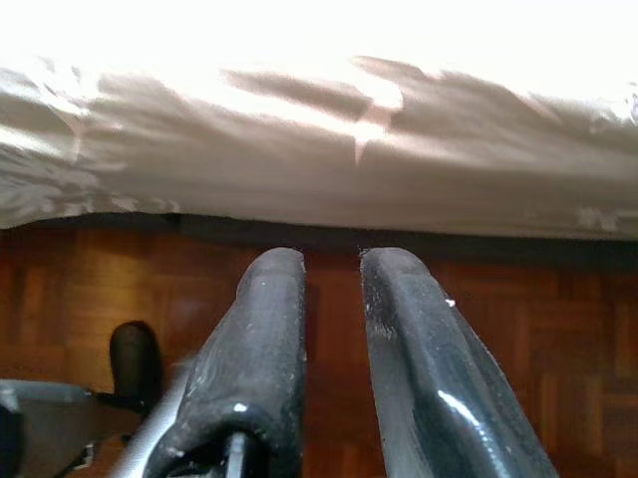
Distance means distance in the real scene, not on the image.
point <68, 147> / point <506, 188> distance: 34 centimetres.
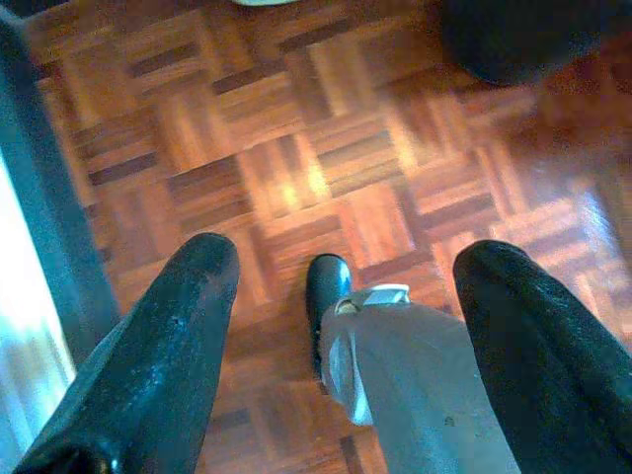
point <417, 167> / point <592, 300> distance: 36 centimetres.
